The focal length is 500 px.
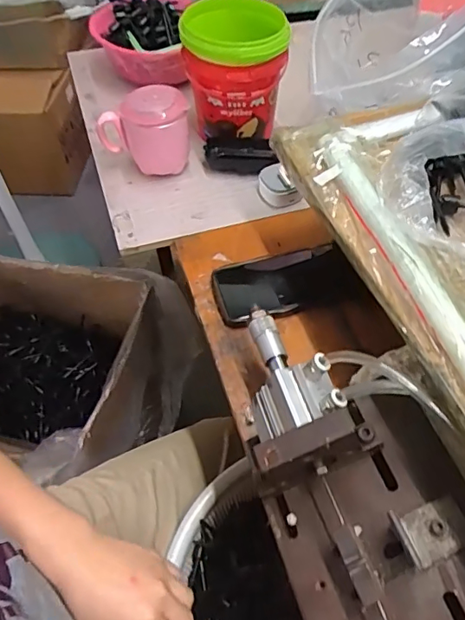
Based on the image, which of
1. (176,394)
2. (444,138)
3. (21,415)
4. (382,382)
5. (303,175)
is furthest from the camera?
(21,415)

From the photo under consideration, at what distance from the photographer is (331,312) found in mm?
531

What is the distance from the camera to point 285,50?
60.1cm

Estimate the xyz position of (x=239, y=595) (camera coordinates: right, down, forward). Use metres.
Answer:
(0.009, 0.304, 0.537)

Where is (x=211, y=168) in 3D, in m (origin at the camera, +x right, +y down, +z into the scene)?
(-0.026, -0.192, 0.686)

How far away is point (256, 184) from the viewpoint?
65.6 centimetres

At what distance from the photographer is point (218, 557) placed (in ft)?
1.879

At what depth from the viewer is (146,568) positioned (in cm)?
42.6

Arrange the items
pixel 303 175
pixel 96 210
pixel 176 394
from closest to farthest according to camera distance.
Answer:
pixel 303 175 → pixel 176 394 → pixel 96 210

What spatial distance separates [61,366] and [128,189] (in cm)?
55.0

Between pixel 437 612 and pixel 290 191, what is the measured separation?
1.531 ft

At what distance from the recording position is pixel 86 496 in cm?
56.8

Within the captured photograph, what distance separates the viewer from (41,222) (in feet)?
5.895

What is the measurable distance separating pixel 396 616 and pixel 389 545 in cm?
4.5

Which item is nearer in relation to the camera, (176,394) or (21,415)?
(176,394)

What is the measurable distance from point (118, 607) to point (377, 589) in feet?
0.686

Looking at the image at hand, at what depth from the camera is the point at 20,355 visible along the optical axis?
1.108 metres

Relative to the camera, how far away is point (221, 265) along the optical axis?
578 millimetres

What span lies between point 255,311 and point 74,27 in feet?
3.526

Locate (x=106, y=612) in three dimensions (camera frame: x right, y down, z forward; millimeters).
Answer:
(-97, 237, 403)

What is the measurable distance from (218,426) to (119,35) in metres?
0.613

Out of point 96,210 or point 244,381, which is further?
point 96,210

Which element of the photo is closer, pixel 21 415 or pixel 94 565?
pixel 94 565
